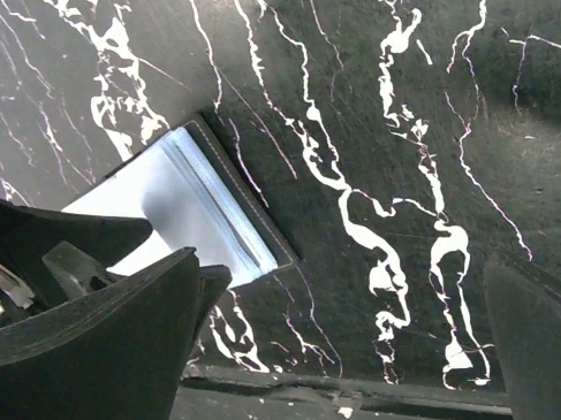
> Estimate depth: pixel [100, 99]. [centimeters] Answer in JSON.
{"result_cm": 31.5}
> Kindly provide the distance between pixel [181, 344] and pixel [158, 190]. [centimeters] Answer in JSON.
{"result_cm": 18.7}
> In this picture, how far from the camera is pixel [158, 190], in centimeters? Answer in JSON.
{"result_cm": 31.0}
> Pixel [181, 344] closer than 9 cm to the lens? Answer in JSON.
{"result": false}
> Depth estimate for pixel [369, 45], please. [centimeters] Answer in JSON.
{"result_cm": 21.1}
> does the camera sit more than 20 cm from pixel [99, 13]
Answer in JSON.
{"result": true}
